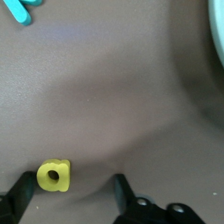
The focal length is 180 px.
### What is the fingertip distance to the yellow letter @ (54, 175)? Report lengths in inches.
Around 0.9 in, I'd say.

